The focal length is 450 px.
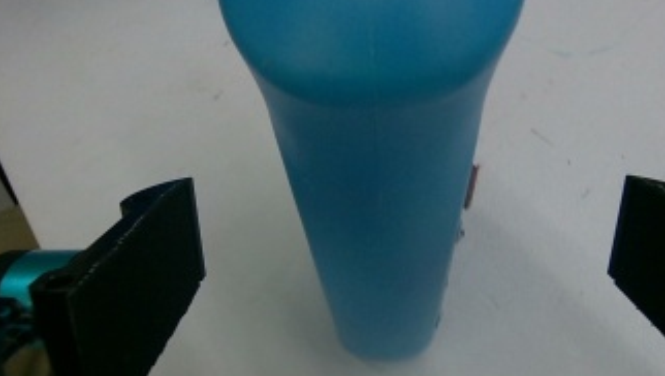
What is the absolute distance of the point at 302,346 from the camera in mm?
196

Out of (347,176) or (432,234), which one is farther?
(432,234)

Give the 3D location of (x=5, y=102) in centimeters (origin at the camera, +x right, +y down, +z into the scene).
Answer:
(-21.7, -5.7, 30.5)

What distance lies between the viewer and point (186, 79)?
0.30 m

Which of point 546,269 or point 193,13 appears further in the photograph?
point 193,13

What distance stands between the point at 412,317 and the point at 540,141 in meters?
0.15

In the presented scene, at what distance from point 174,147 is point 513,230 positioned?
19.3cm

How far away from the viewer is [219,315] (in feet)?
0.68

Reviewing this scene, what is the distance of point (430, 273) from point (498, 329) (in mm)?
83

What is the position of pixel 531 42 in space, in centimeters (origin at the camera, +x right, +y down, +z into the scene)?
(13.2, -9.7, 28.6)

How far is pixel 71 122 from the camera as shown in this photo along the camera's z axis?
28.8cm

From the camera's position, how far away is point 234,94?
0.29 m

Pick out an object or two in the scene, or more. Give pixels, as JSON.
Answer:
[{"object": "bottle", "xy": [385, 127]}]

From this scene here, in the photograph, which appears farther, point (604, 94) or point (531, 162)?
point (604, 94)

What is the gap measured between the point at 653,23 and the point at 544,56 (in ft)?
0.28

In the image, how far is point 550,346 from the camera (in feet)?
0.60

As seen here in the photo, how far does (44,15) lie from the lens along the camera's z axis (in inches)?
14.14

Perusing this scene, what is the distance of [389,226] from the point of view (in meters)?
0.10
